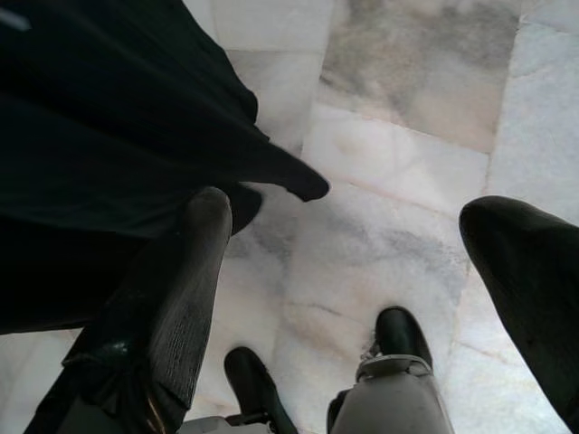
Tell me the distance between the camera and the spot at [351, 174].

61.1 cm.

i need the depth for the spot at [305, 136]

64.0 cm.

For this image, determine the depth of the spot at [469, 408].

53.9 cm.

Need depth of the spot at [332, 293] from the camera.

60.1 cm.

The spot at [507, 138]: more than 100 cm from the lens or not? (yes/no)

No.

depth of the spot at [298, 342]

60.8 cm.

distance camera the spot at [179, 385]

6.7 cm.

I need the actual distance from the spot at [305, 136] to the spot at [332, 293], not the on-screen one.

27.2 cm.

